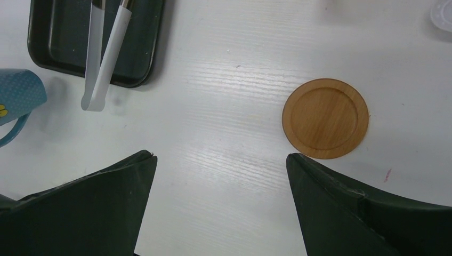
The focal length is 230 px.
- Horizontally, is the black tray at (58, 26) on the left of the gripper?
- yep
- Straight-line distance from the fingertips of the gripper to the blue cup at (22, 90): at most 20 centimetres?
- nope
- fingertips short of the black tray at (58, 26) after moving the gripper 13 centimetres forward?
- yep
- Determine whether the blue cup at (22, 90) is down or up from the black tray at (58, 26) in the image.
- down
